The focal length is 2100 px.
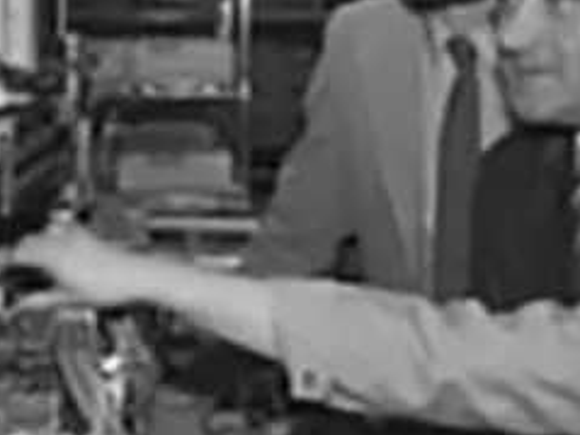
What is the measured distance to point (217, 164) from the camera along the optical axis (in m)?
5.05

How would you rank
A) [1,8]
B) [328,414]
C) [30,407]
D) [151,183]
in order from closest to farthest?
1. [30,407]
2. [1,8]
3. [328,414]
4. [151,183]

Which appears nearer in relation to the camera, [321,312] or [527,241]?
[321,312]

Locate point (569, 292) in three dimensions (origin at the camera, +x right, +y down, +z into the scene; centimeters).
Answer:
(34, 9, 256)

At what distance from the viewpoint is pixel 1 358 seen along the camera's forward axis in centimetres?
236

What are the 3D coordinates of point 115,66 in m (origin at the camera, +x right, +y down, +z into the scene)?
(-0.38, -0.33, 4.64)

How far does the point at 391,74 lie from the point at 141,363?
66 centimetres

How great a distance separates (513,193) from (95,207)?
1.30 m

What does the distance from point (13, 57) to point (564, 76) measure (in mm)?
782

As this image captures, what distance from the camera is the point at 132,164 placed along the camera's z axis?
16.4 feet

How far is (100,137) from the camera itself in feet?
15.5

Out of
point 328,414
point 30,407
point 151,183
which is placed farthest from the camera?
point 151,183

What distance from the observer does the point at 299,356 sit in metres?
2.12

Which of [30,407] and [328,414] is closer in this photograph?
[30,407]

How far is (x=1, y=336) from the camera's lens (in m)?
2.43

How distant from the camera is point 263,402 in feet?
11.1

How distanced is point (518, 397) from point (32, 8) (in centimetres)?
112

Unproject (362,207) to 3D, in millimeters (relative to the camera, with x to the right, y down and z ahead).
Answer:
(114, -15, 3296)

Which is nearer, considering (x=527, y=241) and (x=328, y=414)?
(x=527, y=241)

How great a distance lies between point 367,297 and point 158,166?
293 centimetres

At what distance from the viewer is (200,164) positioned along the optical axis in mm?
5052

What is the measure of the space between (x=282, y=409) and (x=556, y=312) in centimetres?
117

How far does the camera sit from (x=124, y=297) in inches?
79.2
